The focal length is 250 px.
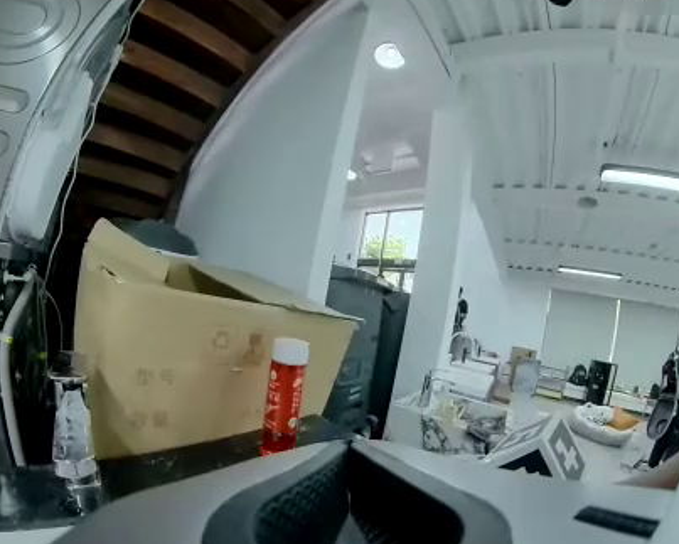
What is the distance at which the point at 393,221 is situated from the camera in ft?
16.244

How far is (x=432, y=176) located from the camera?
1598mm

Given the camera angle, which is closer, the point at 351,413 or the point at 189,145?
the point at 351,413

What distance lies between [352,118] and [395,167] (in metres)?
3.195

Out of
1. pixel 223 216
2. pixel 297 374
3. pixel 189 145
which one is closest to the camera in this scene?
pixel 297 374

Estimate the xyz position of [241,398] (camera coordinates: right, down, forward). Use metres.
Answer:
(-0.178, 0.222, 0.401)

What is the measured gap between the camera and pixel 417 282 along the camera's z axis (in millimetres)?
1485

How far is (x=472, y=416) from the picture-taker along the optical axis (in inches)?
39.64

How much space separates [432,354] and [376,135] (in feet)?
9.593

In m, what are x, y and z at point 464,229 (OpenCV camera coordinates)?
(0.755, -0.275, 1.484)

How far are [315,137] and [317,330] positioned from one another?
0.819 metres

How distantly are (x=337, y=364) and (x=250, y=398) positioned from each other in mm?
246

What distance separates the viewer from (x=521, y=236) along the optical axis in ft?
12.885

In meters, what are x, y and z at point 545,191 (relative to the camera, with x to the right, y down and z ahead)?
(2.354, -1.036, 2.504)

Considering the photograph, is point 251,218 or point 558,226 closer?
point 251,218

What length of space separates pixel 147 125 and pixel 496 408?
2486 millimetres

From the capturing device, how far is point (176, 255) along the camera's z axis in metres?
1.065

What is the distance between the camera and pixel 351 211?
5.222 meters

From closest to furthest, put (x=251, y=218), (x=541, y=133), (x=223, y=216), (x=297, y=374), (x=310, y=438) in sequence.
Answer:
(x=297, y=374)
(x=310, y=438)
(x=251, y=218)
(x=223, y=216)
(x=541, y=133)

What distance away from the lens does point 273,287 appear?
0.777 meters

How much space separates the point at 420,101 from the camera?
242.4 centimetres

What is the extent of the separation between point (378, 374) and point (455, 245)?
0.906 meters

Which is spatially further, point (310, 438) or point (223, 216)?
point (223, 216)
